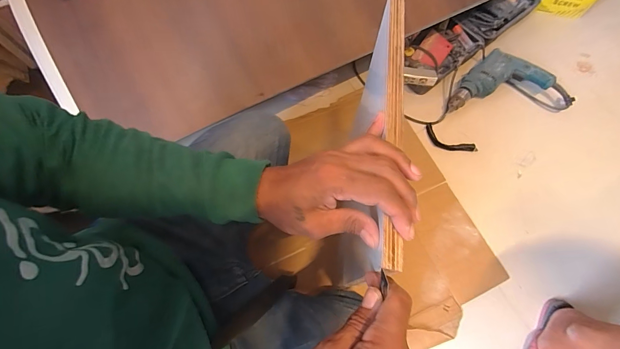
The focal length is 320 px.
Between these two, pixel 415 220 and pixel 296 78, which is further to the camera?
pixel 296 78

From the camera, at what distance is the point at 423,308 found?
71.2 centimetres

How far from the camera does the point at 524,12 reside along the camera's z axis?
3.104 feet

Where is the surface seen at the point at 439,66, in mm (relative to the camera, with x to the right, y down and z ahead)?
(377, -314, 931)

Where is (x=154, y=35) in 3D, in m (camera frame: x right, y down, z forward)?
(-0.335, -0.298, 0.687)

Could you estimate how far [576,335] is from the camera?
2.002 feet

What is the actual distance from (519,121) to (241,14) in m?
0.784

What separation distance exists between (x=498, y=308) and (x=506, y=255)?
12.3cm

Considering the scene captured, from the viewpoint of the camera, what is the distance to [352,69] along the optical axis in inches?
37.40

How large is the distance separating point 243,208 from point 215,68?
0.493m

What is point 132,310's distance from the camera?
306mm

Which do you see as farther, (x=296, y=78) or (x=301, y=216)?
(x=296, y=78)

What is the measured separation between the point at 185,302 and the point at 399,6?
0.426 meters

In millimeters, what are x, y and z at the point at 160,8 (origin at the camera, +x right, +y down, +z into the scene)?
(-328, -365, 703)

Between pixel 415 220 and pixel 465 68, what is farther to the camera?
pixel 465 68

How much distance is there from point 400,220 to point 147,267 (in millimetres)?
293

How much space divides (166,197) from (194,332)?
15.7cm

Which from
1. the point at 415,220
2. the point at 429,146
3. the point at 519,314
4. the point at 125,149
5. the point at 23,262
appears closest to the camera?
the point at 23,262

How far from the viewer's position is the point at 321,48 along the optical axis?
2.485 feet

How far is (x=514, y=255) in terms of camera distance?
0.757 metres

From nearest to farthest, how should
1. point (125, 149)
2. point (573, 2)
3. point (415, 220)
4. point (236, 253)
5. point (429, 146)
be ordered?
point (415, 220) < point (125, 149) < point (236, 253) < point (429, 146) < point (573, 2)

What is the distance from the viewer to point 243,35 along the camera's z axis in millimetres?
732

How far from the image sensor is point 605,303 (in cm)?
69.7
